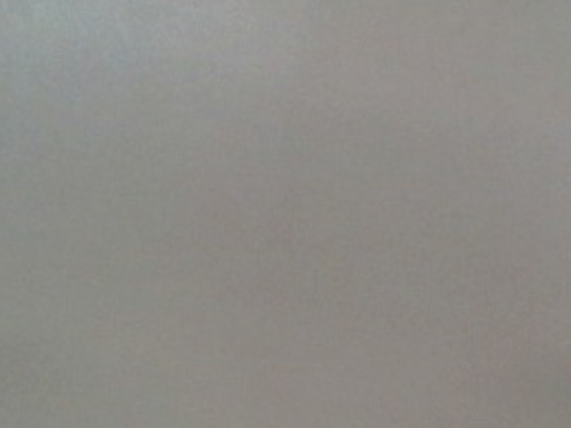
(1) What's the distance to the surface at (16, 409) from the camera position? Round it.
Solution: 0.62 m
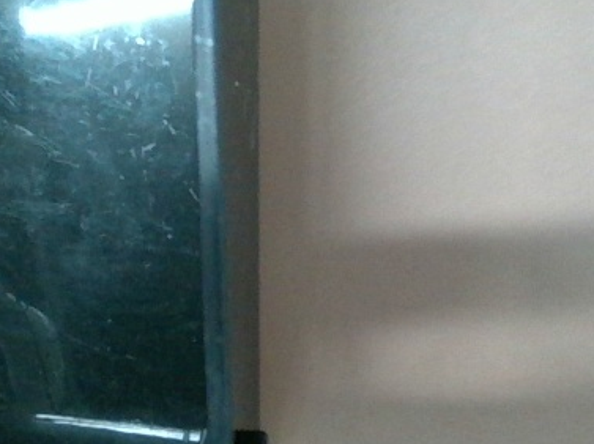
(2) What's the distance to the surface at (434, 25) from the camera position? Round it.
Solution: 0.20 m
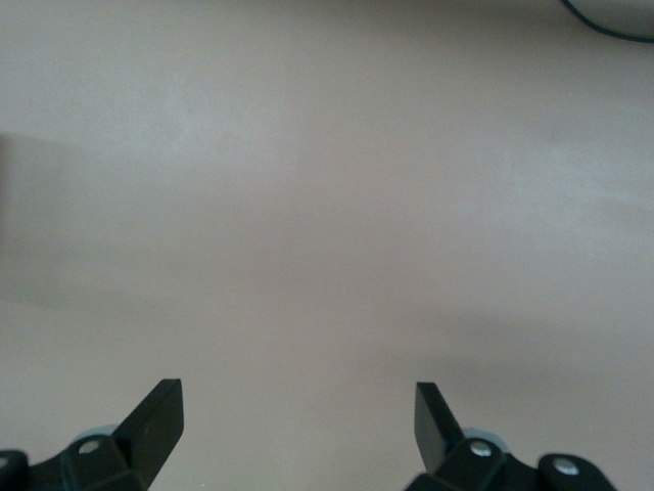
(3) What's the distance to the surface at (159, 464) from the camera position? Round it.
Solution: 0.13 m
